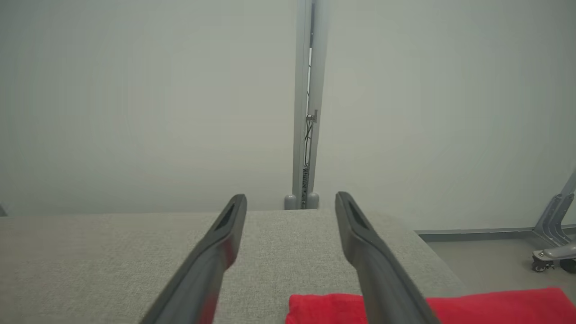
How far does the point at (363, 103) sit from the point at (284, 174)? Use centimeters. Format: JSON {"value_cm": 28.5}
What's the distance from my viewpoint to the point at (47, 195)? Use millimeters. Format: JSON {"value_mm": 605}
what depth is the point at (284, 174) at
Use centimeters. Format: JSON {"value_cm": 63.4}
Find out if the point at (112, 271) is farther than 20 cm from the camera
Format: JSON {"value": true}
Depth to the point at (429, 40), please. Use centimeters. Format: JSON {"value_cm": 50.8}
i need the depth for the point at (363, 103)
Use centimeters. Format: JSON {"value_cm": 56.7}
